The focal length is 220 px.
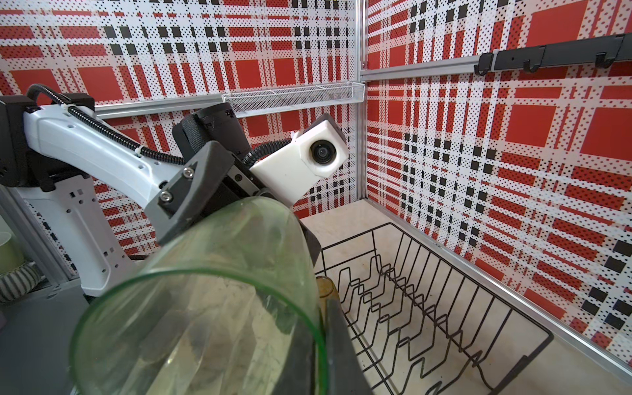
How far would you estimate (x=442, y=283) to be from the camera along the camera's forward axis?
54.0 cm

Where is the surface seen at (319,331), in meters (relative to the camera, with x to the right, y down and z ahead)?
(0.000, 0.043, 0.074)

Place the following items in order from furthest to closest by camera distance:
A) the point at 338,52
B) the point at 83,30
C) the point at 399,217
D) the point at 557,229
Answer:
1. the point at 399,217
2. the point at 338,52
3. the point at 83,30
4. the point at 557,229

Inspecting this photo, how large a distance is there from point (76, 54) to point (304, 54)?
579mm

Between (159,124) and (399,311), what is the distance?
2.551 feet

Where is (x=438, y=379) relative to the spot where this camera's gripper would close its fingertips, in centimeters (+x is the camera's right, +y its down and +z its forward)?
(19.8, 24.2, 27.6)

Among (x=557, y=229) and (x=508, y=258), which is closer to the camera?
(x=557, y=229)

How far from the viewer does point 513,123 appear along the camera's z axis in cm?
45.6

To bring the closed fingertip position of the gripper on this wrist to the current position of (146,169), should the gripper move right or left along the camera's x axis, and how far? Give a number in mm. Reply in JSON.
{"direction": "left", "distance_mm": 213}

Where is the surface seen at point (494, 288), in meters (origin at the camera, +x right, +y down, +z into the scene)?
(0.425, 0.218, 0.539)

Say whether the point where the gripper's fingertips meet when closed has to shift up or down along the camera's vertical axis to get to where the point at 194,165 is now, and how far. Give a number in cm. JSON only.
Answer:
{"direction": "up", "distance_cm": 6.8}

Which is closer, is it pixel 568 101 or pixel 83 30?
pixel 568 101

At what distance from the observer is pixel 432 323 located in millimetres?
455

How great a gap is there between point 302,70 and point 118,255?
26.73 inches

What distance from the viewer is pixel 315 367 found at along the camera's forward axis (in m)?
0.070

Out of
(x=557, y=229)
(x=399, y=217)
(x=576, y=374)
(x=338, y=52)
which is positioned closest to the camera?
(x=576, y=374)

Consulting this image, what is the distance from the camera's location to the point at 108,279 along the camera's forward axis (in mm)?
376

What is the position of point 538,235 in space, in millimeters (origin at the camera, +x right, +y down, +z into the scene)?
(466, 85, 472)

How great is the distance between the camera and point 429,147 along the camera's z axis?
0.658m

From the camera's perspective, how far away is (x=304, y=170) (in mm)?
185

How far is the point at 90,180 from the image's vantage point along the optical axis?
358mm

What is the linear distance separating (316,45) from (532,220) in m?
0.748

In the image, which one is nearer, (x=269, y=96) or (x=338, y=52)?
(x=269, y=96)

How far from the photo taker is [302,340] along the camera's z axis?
0.230ft

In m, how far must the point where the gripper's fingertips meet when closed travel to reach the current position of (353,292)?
0.471

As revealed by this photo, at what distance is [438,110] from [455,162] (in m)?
0.138

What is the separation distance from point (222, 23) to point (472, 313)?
0.918 meters
